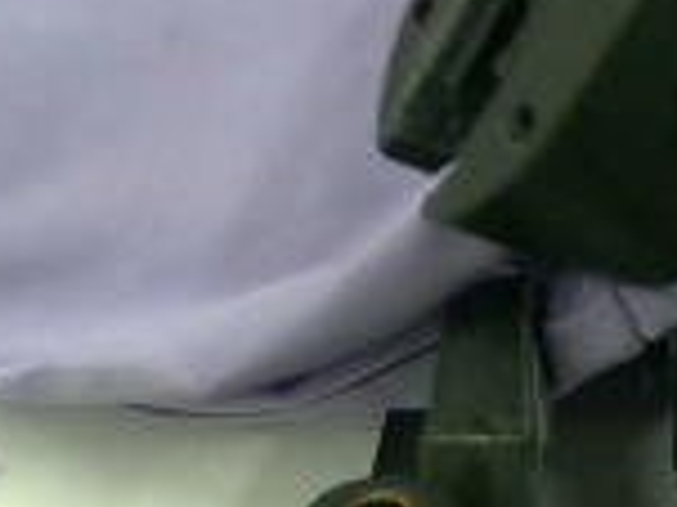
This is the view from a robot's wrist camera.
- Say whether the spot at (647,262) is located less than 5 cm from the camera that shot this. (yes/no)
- no
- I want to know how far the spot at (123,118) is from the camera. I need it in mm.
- I'd say 117 mm.
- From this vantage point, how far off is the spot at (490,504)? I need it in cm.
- About 7.1 cm from the camera.
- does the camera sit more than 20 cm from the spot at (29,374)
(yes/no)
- no
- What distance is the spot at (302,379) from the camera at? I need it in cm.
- It's 10.5 cm away.
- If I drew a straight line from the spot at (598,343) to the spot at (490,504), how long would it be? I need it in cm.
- 2.8 cm or so.
